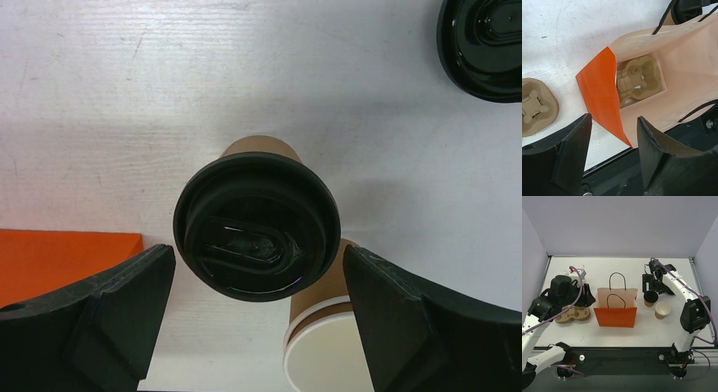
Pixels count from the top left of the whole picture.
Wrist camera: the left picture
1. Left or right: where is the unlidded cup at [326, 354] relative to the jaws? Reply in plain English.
With respect to the fingers, the unlidded cup at [326, 354] is located on the right.
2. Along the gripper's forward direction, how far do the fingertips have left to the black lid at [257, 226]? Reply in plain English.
Looking down the gripper's axis, the fingertips are behind the black lid at [257, 226] by 0.7 cm.
